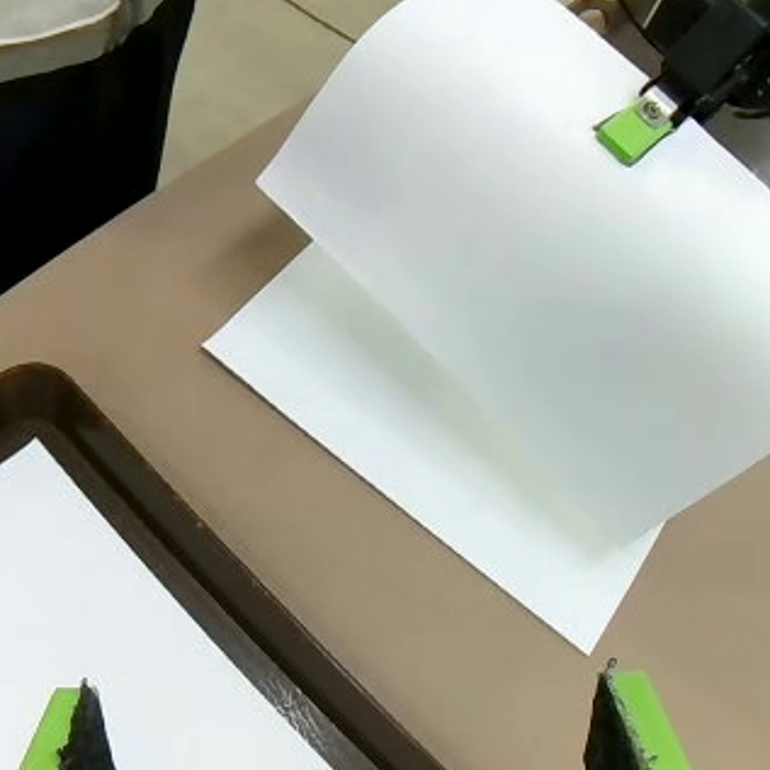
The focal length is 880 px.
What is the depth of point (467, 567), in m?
0.505
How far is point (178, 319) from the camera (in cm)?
53.4
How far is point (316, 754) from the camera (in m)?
0.439
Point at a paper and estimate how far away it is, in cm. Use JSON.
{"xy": [644, 324], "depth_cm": 42.2}
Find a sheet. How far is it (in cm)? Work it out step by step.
Position in the image: (309, 343)
Edge pixels: (258, 295), (620, 599)
Size in pixels = sqrt((620 - 258)**2 + (599 - 295)**2) = 473 px
True size ~ 29.6 cm
Distance from the camera = focal length * true size / size in pixels = 880 * 29.6 / 473 = 55.1 cm
